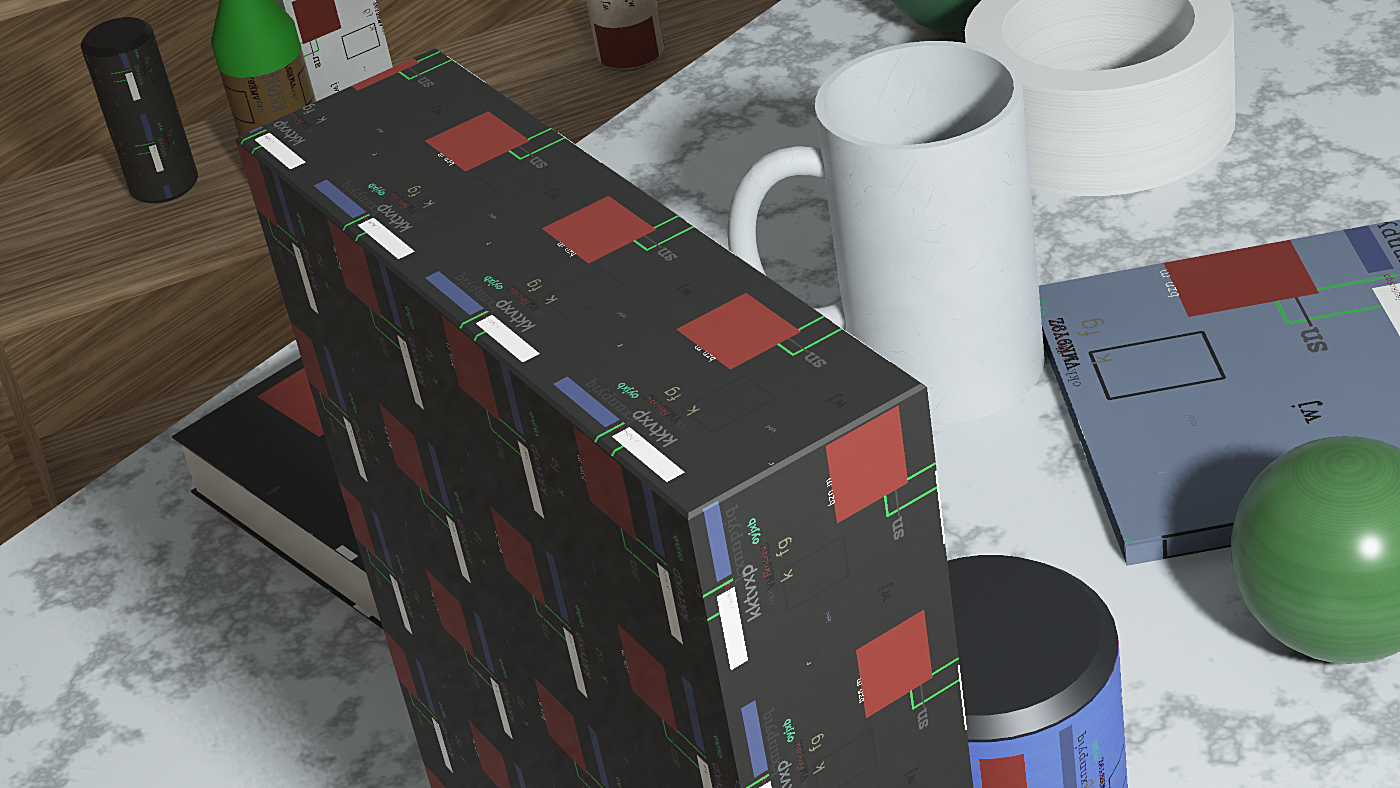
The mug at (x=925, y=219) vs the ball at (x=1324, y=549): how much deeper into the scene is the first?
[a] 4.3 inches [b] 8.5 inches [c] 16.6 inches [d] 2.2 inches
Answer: [a] 4.3 inches
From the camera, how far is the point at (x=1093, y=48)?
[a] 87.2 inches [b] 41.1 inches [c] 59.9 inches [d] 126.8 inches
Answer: [b] 41.1 inches
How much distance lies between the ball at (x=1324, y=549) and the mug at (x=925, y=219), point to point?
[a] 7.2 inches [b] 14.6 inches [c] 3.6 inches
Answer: [a] 7.2 inches
